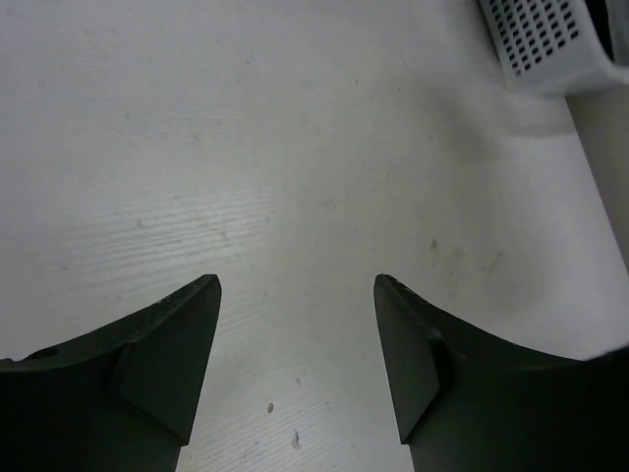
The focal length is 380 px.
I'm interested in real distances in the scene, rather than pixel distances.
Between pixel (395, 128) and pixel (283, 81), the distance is 4.5 inches.
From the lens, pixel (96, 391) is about 2.6 inches away.
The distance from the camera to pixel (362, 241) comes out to 11.9 inches.
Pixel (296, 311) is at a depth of 10.2 inches.
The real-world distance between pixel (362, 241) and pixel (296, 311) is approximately 3.2 inches.
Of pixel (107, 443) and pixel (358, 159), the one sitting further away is pixel (358, 159).
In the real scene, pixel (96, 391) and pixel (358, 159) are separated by 11.0 inches, point to point.
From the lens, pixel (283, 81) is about 11.6 inches away.
